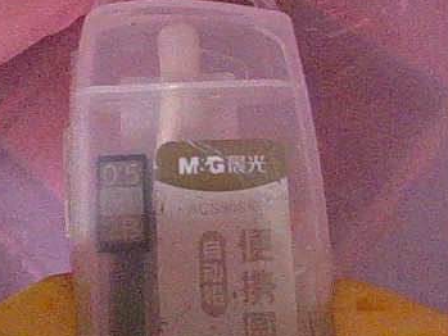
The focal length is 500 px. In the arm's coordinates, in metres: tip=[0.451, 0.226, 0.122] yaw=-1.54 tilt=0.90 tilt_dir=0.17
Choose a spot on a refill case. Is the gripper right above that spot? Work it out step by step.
Refill case: at (193, 195)
Where the gripper would land: (202, 308)
Offset right in the image ≈ 0.003 m
Offset up in the image ≈ 0.016 m
Image right, in the arm's axes = (cos(yaw), sin(yaw)) = (cos(-1.54), sin(-1.54)) = (0.031, -1.000)
Image up, in the arm's axes = (-sin(yaw), cos(yaw)) = (1.000, 0.031)
Move = offset right · image right + offset up · image up = 0.003 · (0.031, -1.000) + 0.016 · (1.000, 0.031) = (0.016, -0.003) m
Goal = tip + move = (0.451, 0.226) + (0.016, -0.003) = (0.467, 0.223) m
Length of the move = √(0.016² + (-0.003)²) = 0.016 m
Lined up (within 0.02 m)? 0.016 < 0.02, so yes
